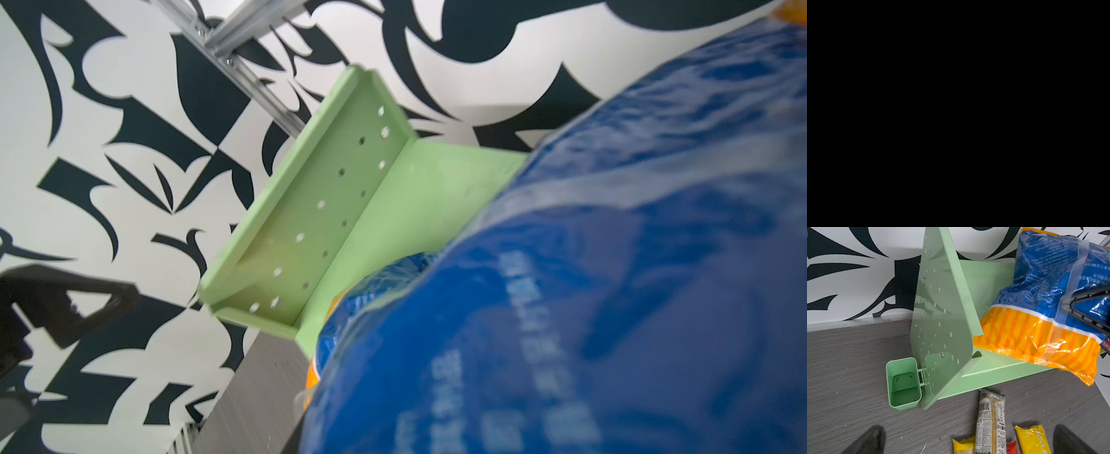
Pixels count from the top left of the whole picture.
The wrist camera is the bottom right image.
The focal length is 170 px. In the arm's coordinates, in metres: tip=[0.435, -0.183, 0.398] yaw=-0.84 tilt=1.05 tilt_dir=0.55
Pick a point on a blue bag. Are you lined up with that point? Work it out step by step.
Blue bag: at (1048, 295)
Going straight down, the gripper lands at: (914, 450)
Error right in the picture ≈ 0.114 m
Error up in the picture ≈ 0.149 m
Picture right, in the arm's axes = (cos(yaw), sin(yaw)) = (cos(-0.84), sin(-0.84)) = (0.667, -0.745)
Picture up, in the arm's axes = (-sin(yaw), cos(yaw)) = (0.745, 0.667)
Move = error right · picture right + error up · picture up = 0.114 · (0.667, -0.745) + 0.149 · (0.745, 0.667) = (0.187, 0.014) m
Target = tip + move = (0.435, -0.183) + (0.187, 0.014) = (0.622, -0.169) m
Distance to move = √(0.187² + 0.014²) = 0.188 m
Lined up (within 0.02 m)? 0.188 ≥ 0.02, so no
